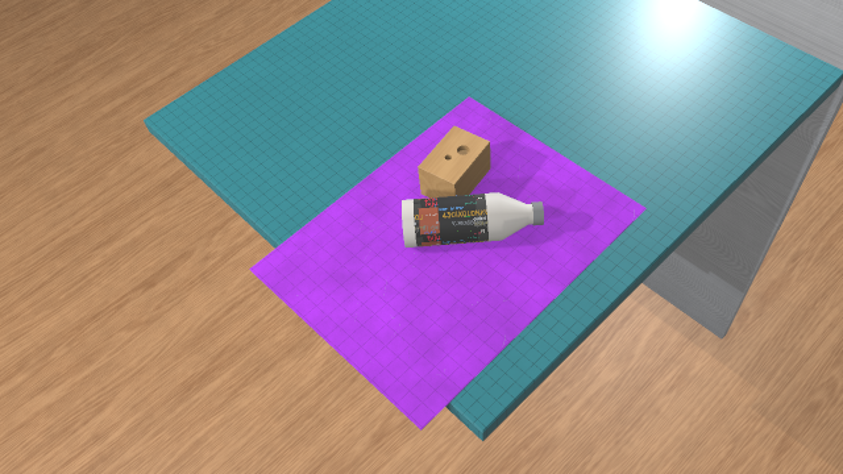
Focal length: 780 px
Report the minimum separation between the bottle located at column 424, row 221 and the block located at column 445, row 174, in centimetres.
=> 0.7 cm
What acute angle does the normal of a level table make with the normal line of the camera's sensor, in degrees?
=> 36°
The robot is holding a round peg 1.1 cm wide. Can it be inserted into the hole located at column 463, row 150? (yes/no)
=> yes
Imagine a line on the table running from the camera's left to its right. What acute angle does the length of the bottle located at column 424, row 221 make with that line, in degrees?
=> 2°
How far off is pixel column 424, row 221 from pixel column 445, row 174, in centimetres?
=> 8.0 cm
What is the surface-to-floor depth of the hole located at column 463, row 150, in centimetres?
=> 0.9 cm
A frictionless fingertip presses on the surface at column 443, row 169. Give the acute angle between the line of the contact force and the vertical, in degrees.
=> 1°
